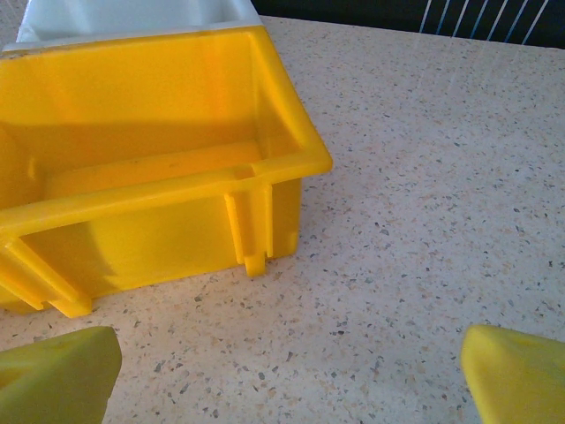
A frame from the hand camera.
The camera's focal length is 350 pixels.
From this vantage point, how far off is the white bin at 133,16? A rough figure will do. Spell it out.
two hundred seventy-eight millimetres
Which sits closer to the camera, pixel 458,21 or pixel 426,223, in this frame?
pixel 426,223
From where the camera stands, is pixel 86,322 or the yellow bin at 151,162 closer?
pixel 86,322
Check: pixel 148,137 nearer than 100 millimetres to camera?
no
